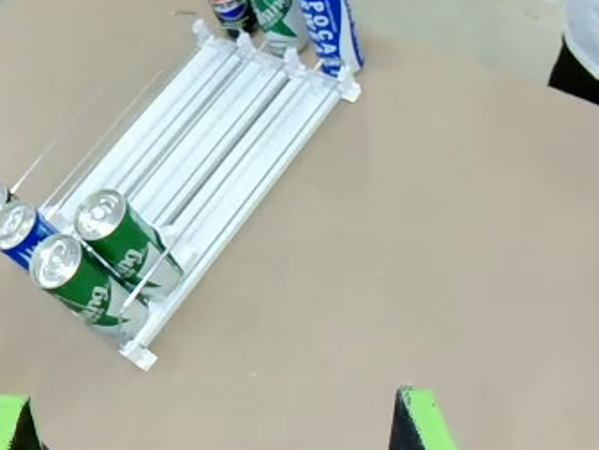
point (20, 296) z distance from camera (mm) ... 691
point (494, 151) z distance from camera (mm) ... 634
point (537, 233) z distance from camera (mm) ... 581
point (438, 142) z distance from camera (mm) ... 656
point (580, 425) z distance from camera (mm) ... 487
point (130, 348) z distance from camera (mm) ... 614
